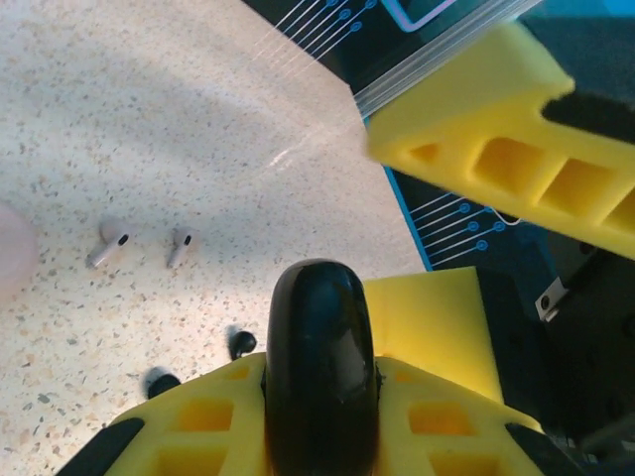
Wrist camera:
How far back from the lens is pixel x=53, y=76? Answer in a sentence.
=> Seen from the camera, pixel x=53, y=76 lies at a depth of 23.4 cm.
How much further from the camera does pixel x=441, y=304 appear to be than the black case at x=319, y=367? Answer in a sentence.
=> The distance from the camera to pixel x=441, y=304 minus the distance to the black case at x=319, y=367 comes out to 7.6 cm.
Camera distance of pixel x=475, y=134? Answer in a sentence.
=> Relative to the camera, pixel x=475, y=134 sits at a depth of 6.7 cm.
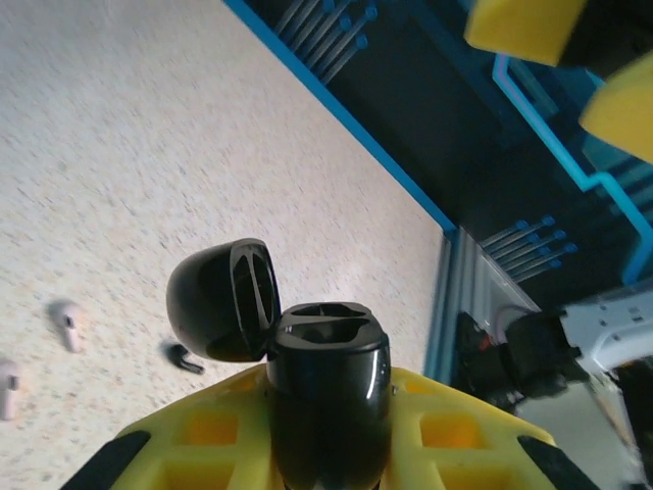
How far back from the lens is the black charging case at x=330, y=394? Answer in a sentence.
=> Seen from the camera, the black charging case at x=330, y=394 lies at a depth of 5.7 cm.
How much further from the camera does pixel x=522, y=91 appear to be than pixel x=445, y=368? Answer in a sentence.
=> The distance from the camera to pixel x=522, y=91 minus the distance to pixel x=445, y=368 comes out to 7.8 cm.
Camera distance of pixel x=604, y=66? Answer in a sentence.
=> Relative to the camera, pixel x=604, y=66 sits at a depth of 17.4 cm.
